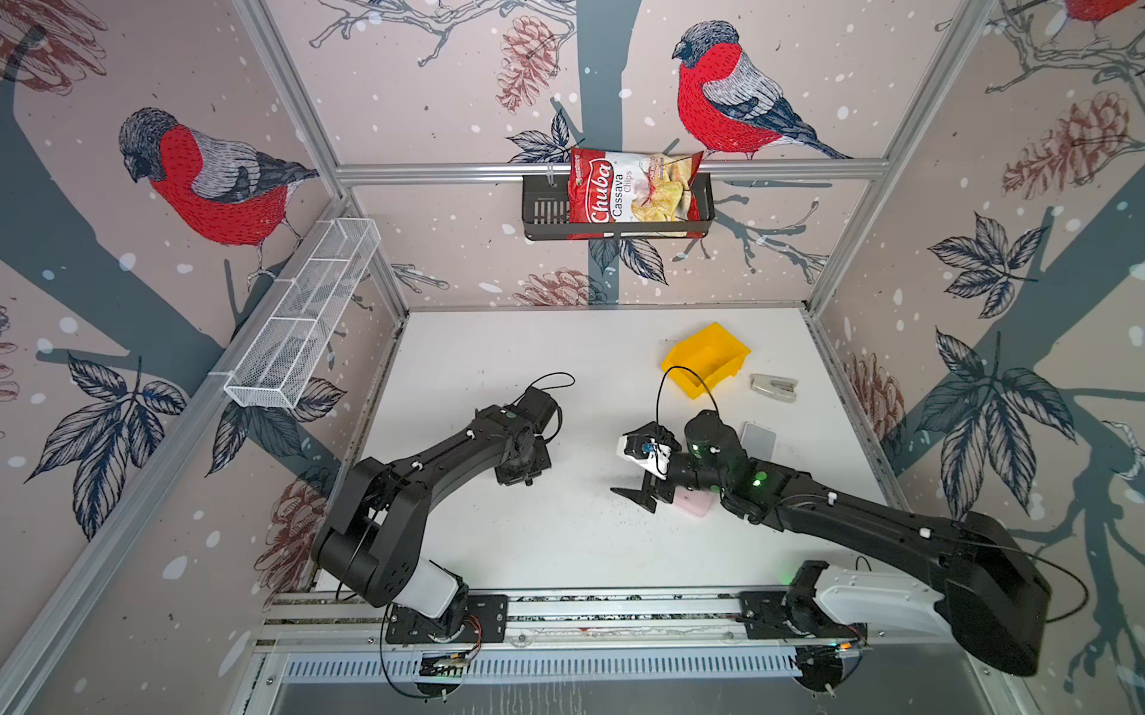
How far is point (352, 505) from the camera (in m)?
0.455
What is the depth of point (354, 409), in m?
1.056
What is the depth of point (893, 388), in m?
0.964
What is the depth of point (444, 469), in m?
0.508
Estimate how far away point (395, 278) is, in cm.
119.7
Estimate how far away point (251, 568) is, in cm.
73.4
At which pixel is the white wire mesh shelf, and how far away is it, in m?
(276, 371), 0.709 m
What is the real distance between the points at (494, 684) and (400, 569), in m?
0.398
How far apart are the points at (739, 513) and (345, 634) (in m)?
0.702
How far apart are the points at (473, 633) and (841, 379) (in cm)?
103.1
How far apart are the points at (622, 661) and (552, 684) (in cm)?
11.7
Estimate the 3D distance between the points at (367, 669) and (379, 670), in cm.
2.1
